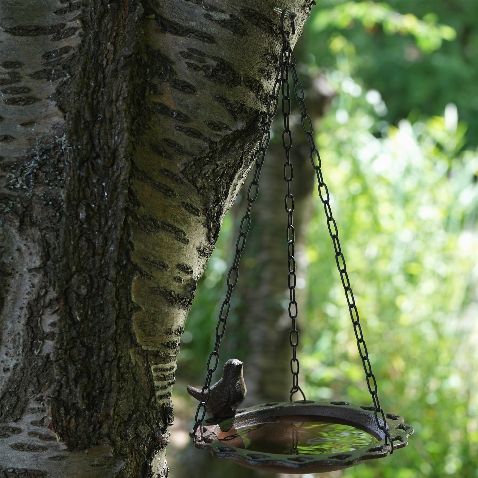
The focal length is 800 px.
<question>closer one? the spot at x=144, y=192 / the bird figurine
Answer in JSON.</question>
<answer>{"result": "spot at x=144, y=192"}</answer>
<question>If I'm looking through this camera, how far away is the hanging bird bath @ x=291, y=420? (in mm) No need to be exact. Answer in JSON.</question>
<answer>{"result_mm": 1015}</answer>
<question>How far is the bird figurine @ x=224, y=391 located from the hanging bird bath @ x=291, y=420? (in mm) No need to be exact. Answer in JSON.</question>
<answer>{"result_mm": 131}</answer>
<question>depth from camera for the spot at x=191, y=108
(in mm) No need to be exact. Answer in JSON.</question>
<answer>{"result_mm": 799}</answer>
